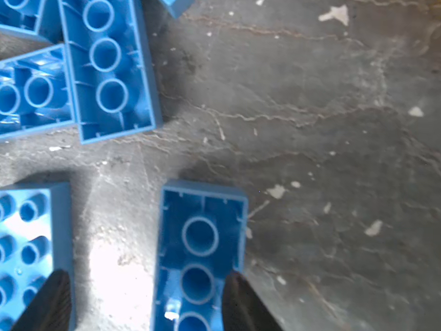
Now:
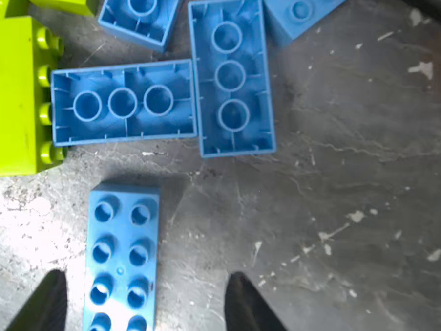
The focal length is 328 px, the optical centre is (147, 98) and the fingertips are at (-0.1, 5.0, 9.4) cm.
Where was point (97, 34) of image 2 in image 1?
out of view
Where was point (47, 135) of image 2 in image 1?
out of view
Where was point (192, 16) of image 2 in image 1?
out of view
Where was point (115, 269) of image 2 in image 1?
[14, 270]
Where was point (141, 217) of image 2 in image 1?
[30, 214]
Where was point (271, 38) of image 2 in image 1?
[161, 9]
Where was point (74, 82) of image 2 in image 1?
out of view
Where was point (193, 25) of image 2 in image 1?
[63, 9]
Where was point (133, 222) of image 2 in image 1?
[22, 219]
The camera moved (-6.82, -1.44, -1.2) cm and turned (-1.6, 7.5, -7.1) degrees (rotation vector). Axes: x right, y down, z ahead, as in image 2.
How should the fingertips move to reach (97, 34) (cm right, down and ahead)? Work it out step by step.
Same point in image 1: out of view, so can't triangulate
Estimated depth ≈ 17.2 cm
Right of the camera ≈ -2.6 cm
Down from the camera ≈ -3.2 cm
Offset = (right, down, depth) − fingertips = (-2.6, -3.2, 17.2) − (-0.1, 5.0, 9.4) = (-2.5, -8.2, 7.8) cm
Between the fingers? no
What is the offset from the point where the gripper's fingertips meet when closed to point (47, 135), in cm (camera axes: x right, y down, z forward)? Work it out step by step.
Same point in image 1: out of view, so can't triangulate
Estimated depth ≈ 14.7 cm
Right of the camera ≈ -4.5 cm
Down from the camera ≈ 1.5 cm
Offset = (right, down, depth) − fingertips = (-4.5, 1.5, 14.7) − (-0.1, 5.0, 9.4) = (-4.4, -3.5, 5.3) cm
Between the fingers? no
